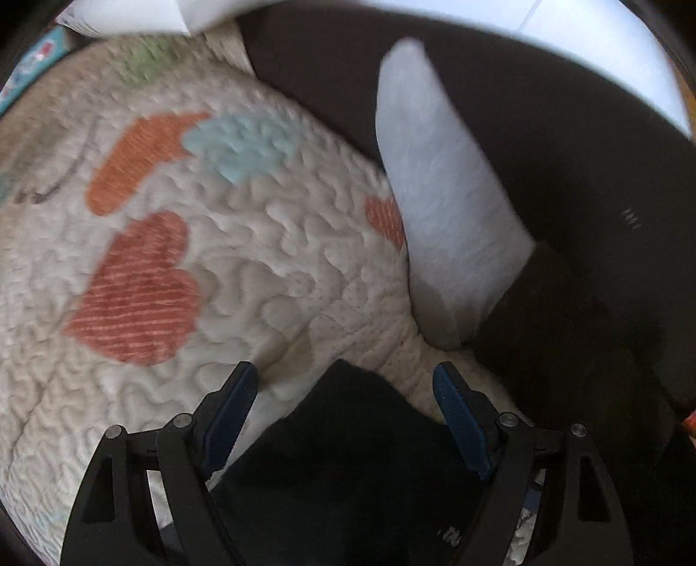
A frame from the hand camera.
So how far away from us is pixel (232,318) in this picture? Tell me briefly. In camera coordinates, pixel (232,318) has a depth of 4.7 in.
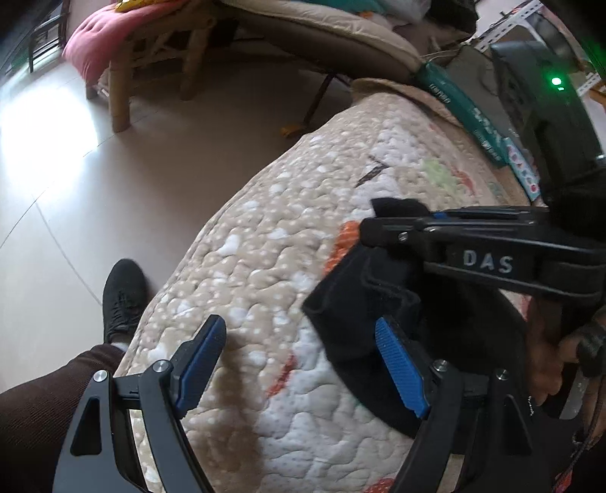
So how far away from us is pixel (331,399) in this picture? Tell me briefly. In camera coordinates, pixel (331,399) has a depth of 4.3 in.
